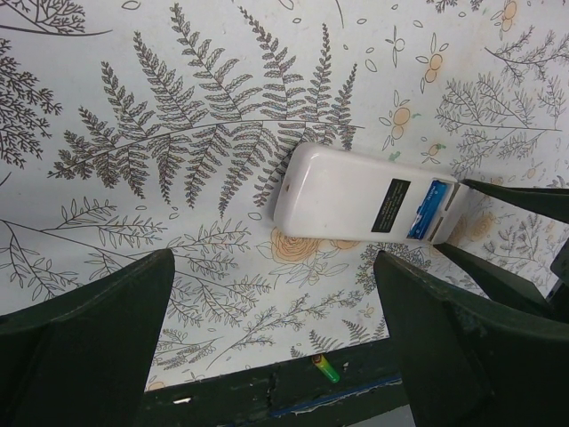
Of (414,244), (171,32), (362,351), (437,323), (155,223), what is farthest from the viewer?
(362,351)

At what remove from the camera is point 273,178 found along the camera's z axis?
0.648 ft

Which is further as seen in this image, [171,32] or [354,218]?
[354,218]

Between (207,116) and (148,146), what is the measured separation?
3.1cm

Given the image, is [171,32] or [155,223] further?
[155,223]

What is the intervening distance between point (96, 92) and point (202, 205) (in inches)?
2.83

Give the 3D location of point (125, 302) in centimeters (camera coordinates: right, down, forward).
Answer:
(-4.5, 2.6, 10.4)

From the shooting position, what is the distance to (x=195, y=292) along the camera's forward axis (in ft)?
0.69

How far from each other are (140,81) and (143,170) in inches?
1.58

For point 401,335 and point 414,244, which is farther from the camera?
point 414,244

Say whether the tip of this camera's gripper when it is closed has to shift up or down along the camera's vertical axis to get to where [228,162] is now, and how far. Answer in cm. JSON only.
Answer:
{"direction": "up", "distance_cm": 4.6}

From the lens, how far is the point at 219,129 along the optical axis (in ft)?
0.56

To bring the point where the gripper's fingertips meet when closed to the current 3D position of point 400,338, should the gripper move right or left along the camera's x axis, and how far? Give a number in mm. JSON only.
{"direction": "right", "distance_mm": 44}

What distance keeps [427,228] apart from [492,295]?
0.06m

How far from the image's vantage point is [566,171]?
328mm

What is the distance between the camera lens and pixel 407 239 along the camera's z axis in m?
0.25

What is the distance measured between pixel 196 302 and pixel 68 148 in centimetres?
11.2

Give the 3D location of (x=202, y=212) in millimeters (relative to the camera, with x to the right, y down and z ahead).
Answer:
(-41, -2, 188)

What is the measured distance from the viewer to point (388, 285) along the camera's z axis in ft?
0.43

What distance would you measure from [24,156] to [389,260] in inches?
6.06

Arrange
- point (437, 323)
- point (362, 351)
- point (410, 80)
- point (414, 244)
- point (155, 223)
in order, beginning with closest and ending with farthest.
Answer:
point (437, 323), point (155, 223), point (410, 80), point (414, 244), point (362, 351)

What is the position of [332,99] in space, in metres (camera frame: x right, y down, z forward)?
(0.030, -0.064, 0.191)

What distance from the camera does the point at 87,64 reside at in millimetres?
138

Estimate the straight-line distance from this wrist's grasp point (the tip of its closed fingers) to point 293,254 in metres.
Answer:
0.08

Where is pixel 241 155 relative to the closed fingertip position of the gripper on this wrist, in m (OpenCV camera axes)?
(-0.018, -0.050, 0.034)

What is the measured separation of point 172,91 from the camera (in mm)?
156

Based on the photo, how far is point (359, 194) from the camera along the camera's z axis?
205 millimetres
